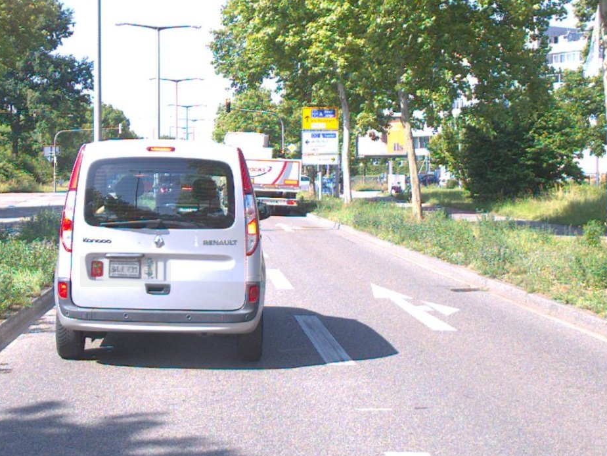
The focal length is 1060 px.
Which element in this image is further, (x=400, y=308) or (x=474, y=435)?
(x=400, y=308)

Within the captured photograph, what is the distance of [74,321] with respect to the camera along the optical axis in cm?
787

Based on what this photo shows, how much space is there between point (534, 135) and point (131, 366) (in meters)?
41.7

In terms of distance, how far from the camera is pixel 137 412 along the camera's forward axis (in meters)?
6.80

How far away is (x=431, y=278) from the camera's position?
17.0 metres

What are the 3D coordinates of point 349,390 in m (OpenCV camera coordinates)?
(0.33, 1.11, 7.74)

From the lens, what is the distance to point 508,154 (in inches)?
1881

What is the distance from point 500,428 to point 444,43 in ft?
73.1

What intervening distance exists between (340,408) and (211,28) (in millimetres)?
52621

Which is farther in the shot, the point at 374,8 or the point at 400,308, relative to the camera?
the point at 374,8

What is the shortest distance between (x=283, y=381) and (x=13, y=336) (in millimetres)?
3074

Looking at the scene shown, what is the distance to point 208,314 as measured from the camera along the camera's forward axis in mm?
8041

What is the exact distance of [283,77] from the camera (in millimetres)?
57021

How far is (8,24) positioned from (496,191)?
2321 centimetres

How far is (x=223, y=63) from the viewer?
58.8 metres

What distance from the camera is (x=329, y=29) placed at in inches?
1672

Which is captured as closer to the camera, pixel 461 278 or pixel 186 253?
pixel 186 253

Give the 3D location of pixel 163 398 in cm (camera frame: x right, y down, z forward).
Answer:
(-95, 111, 724)

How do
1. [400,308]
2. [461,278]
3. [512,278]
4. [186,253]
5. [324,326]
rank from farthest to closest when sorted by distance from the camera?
1. [461,278]
2. [512,278]
3. [400,308]
4. [324,326]
5. [186,253]

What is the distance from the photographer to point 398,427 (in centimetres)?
669

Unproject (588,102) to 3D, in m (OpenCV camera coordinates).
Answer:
(15.00, -6.38, 57.71)

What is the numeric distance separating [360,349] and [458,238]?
11.4 metres

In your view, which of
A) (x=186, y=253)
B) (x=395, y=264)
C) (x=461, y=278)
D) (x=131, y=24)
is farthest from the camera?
(x=131, y=24)
